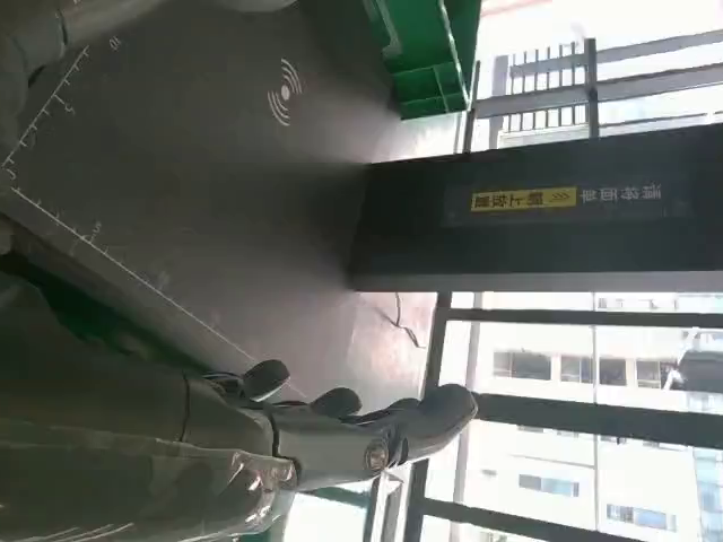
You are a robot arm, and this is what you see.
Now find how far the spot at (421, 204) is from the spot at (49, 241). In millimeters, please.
335 millimeters
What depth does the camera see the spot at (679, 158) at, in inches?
15.9 inches
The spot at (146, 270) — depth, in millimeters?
256 millimeters
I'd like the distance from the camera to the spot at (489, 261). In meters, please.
0.426 meters
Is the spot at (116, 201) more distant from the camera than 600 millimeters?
no
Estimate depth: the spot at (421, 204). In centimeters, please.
47.5 centimeters
